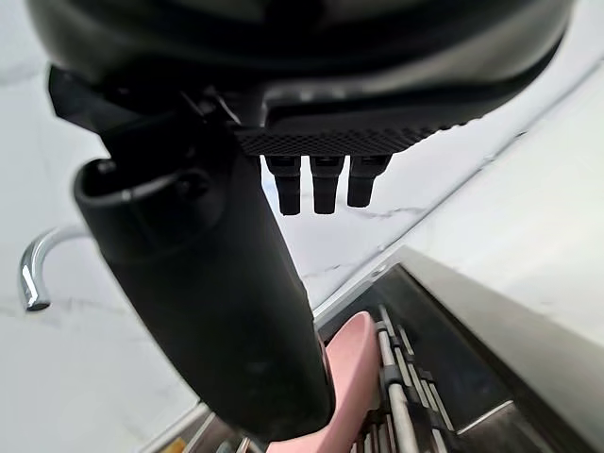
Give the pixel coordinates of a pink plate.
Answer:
(354, 369)

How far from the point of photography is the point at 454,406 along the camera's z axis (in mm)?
143

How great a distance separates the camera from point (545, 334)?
0.467ft

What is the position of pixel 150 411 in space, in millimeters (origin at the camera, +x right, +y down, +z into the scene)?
(-309, 362, 566)

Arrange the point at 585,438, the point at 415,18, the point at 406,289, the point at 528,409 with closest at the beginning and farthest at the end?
1. the point at 415,18
2. the point at 585,438
3. the point at 528,409
4. the point at 406,289

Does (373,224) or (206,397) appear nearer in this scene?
(206,397)

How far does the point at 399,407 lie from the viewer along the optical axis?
11.5 centimetres

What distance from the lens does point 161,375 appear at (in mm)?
550

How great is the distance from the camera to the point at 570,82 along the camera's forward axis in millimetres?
398

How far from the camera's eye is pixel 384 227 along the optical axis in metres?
0.471

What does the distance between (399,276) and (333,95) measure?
0.281m

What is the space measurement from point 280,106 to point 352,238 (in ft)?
1.447

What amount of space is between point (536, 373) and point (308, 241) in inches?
15.13

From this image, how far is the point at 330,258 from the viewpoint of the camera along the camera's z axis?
0.492m

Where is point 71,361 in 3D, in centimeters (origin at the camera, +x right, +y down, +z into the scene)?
(-47.1, 26.4, 56.7)

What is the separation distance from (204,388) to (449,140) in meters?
0.479

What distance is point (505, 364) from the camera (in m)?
0.144

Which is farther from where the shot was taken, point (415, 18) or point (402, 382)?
point (402, 382)
